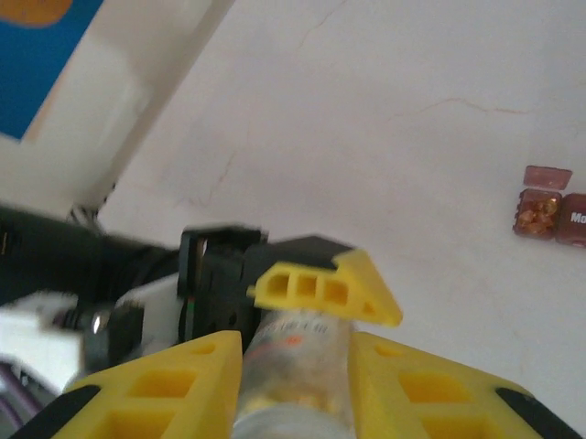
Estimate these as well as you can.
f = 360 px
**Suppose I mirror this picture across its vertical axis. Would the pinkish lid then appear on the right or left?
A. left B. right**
A.

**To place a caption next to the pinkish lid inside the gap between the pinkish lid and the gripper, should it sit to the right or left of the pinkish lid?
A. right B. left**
B.

